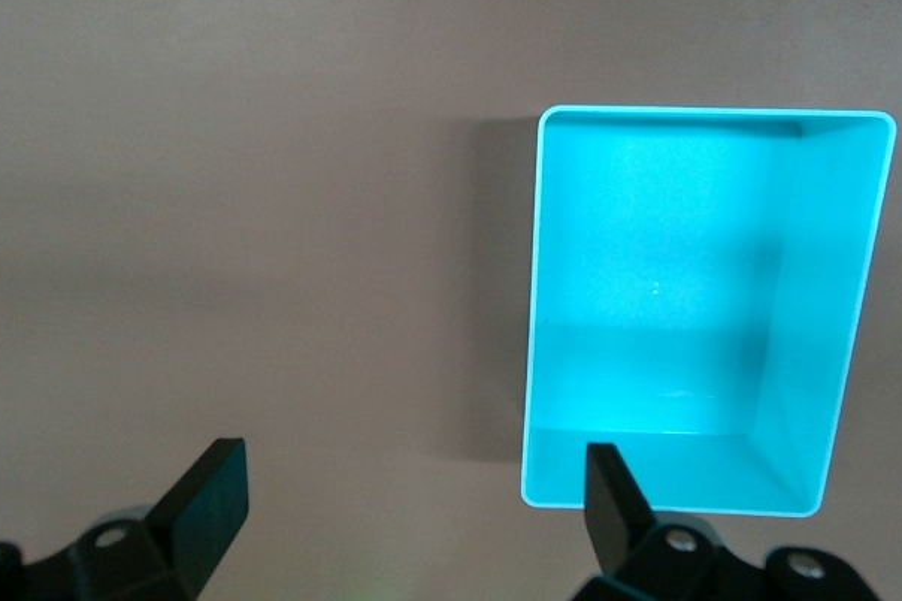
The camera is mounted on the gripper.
* **the turquoise bin @ (702, 248) offset from gripper (L/R):** 22.9 cm right
* **the turquoise bin @ (702, 248) distance to camera:** 50.8 cm
